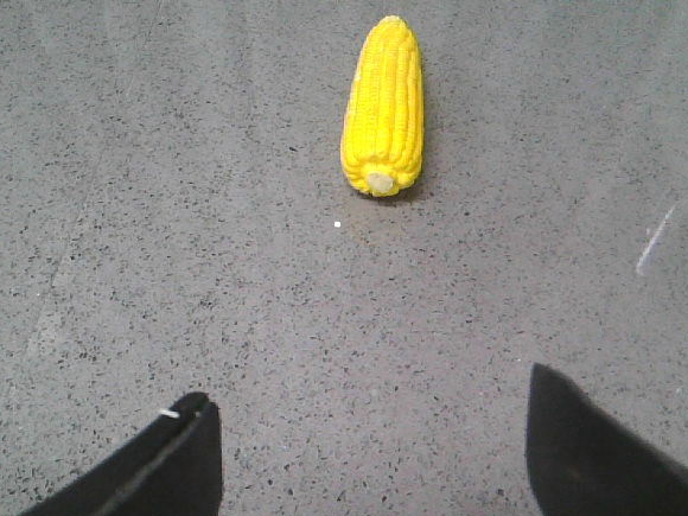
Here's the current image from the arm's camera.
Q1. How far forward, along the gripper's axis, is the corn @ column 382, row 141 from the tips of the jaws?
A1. 9.9in

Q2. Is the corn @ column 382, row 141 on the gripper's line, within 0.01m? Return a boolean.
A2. false

